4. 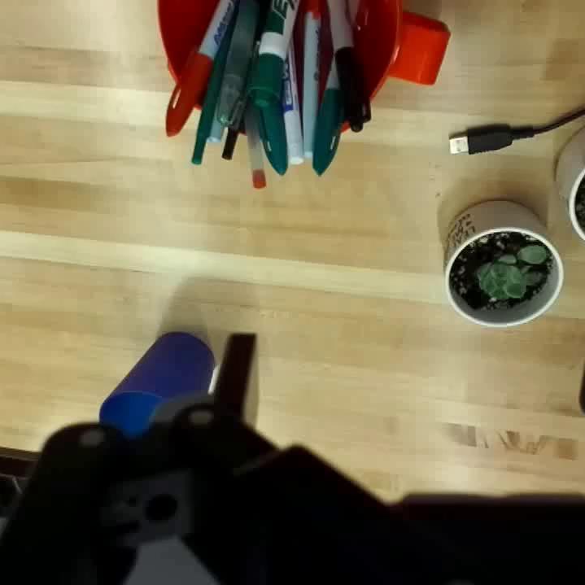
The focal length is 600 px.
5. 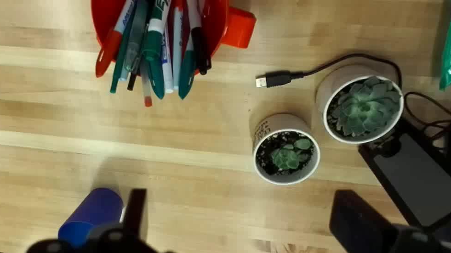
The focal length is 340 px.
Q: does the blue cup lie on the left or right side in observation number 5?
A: left
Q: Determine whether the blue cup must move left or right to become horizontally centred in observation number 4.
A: right
